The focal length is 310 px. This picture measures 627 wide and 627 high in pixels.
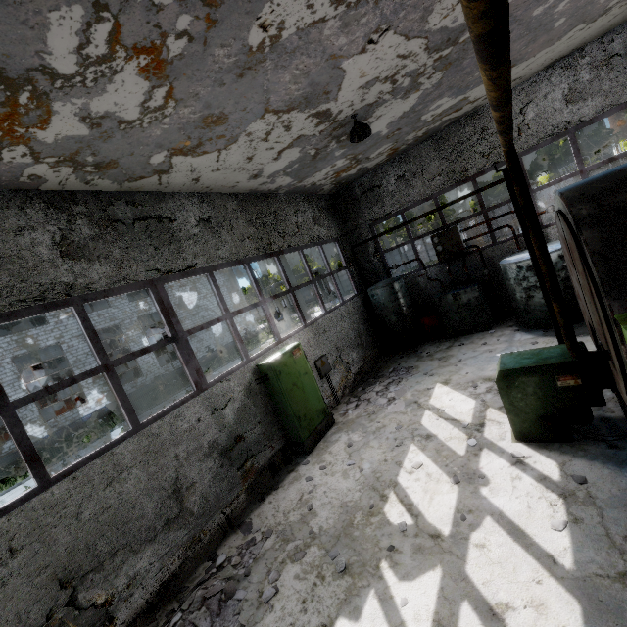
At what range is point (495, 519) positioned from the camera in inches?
165

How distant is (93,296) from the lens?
211 inches

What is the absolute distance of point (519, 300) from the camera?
9.49 m

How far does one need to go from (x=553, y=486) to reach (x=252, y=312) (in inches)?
2448

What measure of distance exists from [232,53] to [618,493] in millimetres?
7344

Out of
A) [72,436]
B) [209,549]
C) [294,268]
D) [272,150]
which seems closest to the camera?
[209,549]

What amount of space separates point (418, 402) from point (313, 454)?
2930 millimetres

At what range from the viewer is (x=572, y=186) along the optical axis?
414 centimetres

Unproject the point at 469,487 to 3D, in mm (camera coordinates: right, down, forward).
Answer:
(2424, 2698, 4863)

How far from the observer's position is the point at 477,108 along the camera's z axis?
32.4 feet

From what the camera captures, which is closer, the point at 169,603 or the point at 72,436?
the point at 169,603

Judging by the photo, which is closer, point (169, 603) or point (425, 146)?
point (169, 603)

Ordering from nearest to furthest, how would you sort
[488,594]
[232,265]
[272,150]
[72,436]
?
[488,594] → [272,150] → [232,265] → [72,436]

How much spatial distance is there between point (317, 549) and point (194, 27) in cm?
707

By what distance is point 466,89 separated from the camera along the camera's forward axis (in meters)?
8.09

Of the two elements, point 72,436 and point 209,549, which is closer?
point 209,549

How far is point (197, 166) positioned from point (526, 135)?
9.66 meters

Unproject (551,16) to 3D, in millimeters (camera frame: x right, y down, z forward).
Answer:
(4695, -5876, 6195)

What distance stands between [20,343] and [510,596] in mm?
29650

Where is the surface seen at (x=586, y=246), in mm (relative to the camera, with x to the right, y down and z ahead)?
(2987, -735, 3432)

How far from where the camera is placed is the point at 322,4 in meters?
3.80

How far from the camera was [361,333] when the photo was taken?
12.2 meters

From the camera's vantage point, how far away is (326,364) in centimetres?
980
